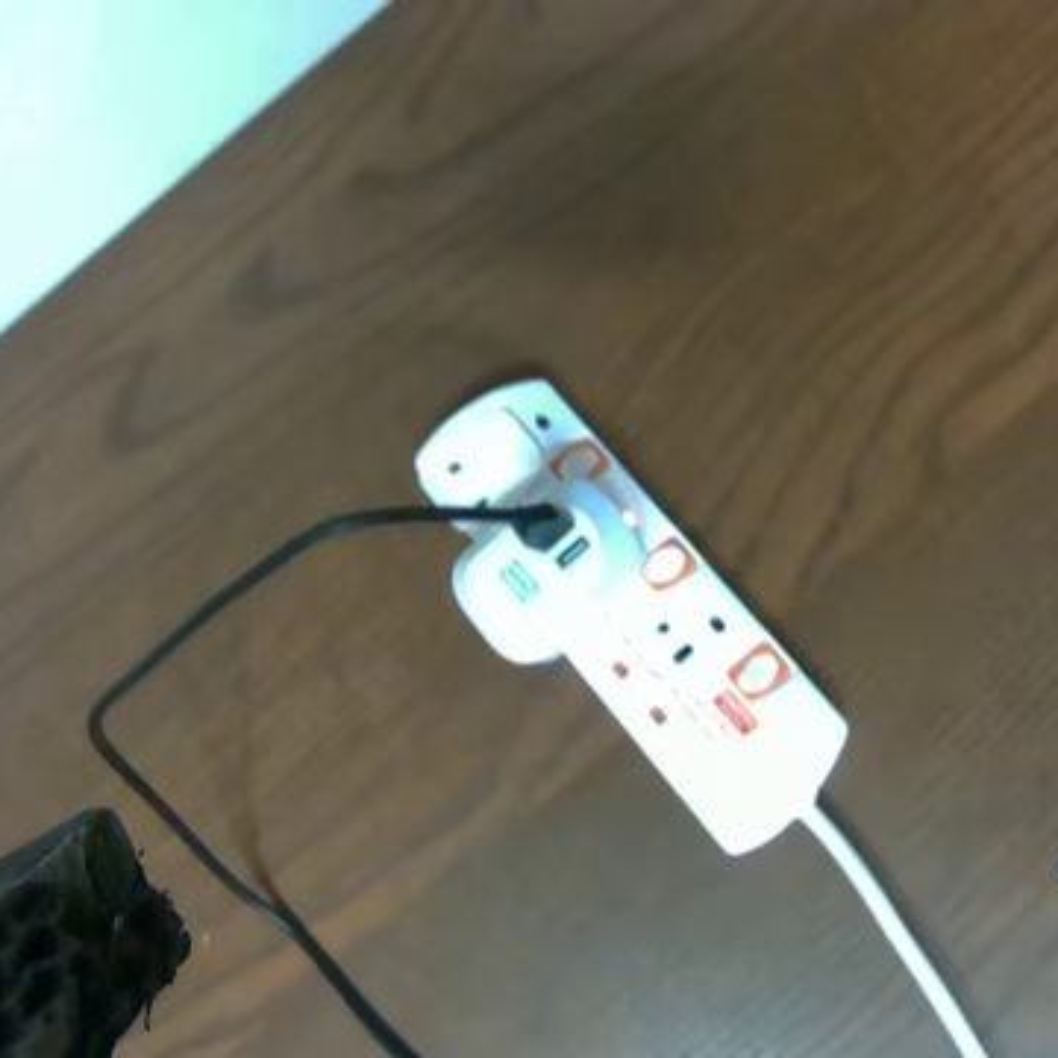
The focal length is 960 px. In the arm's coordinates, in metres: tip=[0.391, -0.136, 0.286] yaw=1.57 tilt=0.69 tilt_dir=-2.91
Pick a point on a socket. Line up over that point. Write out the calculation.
Socket: pixel (645, 656)
Spot straight below the gripper: (731, 787)
Error right in the image ≈ -0.032 m
Error up in the image ≈ 0.048 m
Image right, in the arm's axes = (cos(yaw), sin(yaw)) = (cos(1.57), sin(1.57)) = (0.001, 1.000)
Image up, in the arm's axes = (-sin(yaw), cos(yaw)) = (-1.000, 0.001)
Move = error right * image right + error up * image up = -0.032 * (0.001, 1.000) + 0.048 * (-1.000, 0.001) = (-0.048, -0.032) m
New position = tip + move = (0.391, -0.136) + (-0.048, -0.032) = (0.343, -0.168) m
Distance to move = sqrt((-0.048)^2 + (-0.032)^2) = 0.058 m
Lined up already (within 0.02 m)? 0.058 >= 0.02, so no
